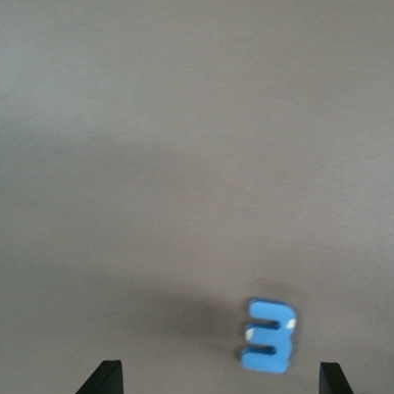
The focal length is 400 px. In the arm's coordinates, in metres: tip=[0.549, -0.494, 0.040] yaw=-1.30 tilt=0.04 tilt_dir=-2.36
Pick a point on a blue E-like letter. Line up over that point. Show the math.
Blue E-like letter: at (269, 337)
Where the gripper would land: (224, 347)
Offset right in the image: about 0.023 m
Offset up in the image: about 0.007 m
Image right, in the arm's axes = (cos(yaw), sin(yaw)) = (cos(-1.30), sin(-1.30)) = (0.267, -0.964)
Image up, in the arm's axes = (-sin(yaw), cos(yaw)) = (0.964, 0.267)
Move = offset right * image right + offset up * image up = 0.023 * (0.267, -0.964) + 0.007 * (0.964, 0.267) = (0.013, -0.020) m
Target = tip + move = (0.549, -0.494) + (0.013, -0.020) = (0.562, -0.514) m
Distance to move = sqrt(0.013^2 + (-0.020)^2) = 0.024 m
Lined up to begin with (within 0.02 m)? 0.024 >= 0.02, so no
